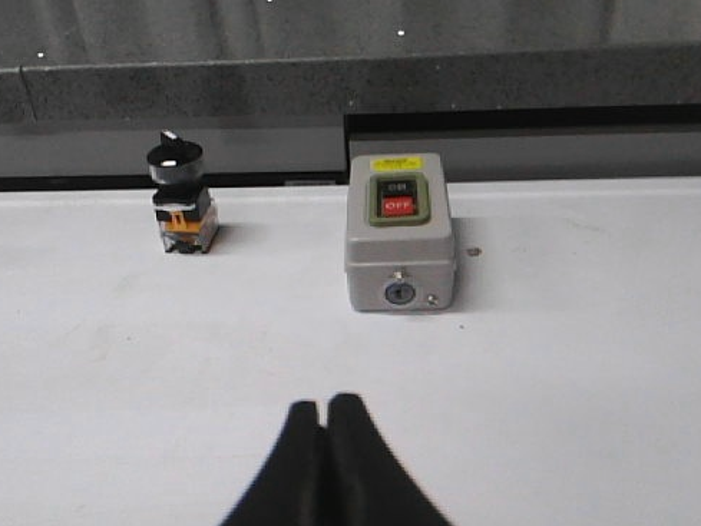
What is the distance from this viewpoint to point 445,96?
47.3 centimetres

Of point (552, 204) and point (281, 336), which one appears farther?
point (552, 204)

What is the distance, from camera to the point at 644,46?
0.449 m

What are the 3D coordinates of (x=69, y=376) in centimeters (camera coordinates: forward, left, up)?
(36.4, 14.6, -5.9)

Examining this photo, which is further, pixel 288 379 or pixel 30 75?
pixel 30 75

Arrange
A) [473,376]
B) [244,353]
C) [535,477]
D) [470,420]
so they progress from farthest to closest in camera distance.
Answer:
[244,353] > [473,376] > [470,420] > [535,477]

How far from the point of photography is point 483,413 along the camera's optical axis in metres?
0.330

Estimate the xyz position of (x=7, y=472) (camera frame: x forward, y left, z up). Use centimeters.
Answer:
(31.3, 15.3, -9.4)

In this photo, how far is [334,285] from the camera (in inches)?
16.54

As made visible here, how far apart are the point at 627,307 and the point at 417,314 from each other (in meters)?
0.112

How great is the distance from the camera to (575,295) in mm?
401

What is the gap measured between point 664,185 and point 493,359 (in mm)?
224

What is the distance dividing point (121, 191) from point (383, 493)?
491 mm

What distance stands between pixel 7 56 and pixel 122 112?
0.098m

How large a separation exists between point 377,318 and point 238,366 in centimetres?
8.1

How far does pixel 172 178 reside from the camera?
1.393ft

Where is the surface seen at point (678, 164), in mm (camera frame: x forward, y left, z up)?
(505, -228, 69)

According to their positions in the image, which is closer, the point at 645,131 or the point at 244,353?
the point at 244,353

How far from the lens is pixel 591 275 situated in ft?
1.363

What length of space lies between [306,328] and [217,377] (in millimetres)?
57

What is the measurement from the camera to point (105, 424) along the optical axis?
33.4cm

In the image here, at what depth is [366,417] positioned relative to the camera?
0.342 ft

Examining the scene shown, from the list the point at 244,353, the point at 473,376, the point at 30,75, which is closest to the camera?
the point at 473,376
